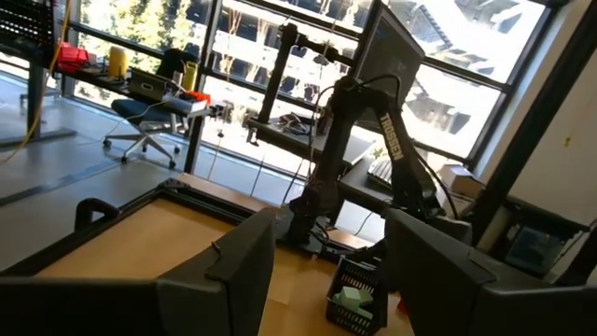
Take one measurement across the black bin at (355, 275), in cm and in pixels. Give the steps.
Actual size ~ 11.4 cm
Edge pixels: (329, 290), (387, 307)
Apparent size = sqrt((387 - 329)**2 + (307 - 290)**2) = 60 px
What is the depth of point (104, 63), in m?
2.243
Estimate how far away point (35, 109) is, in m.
2.412
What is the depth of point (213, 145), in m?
3.459
